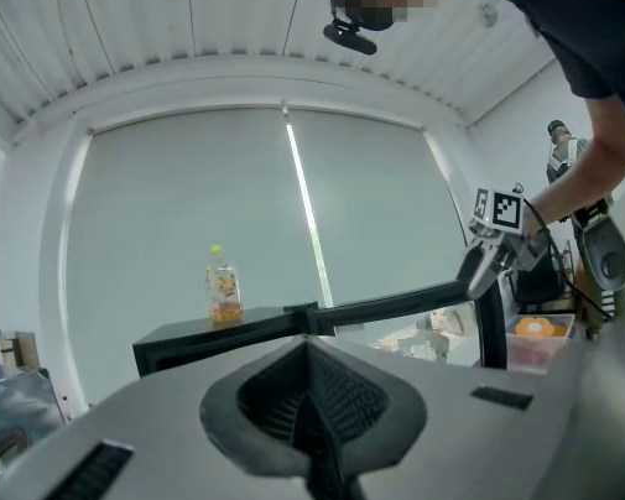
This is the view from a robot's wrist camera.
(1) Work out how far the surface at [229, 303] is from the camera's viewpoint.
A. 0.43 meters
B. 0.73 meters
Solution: A
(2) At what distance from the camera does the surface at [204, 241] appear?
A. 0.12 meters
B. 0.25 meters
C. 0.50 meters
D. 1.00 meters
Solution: D
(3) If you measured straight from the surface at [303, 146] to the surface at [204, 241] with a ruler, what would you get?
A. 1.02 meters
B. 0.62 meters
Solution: A
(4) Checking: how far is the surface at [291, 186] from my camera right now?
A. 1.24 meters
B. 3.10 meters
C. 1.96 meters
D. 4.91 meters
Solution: A
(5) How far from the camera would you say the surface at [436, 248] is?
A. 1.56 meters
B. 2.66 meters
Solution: A
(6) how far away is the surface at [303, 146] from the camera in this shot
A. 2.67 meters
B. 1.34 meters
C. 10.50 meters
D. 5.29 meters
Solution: B
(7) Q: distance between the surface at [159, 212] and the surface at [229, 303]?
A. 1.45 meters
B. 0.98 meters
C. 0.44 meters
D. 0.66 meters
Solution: B
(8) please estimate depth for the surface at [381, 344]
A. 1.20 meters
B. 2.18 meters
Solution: A
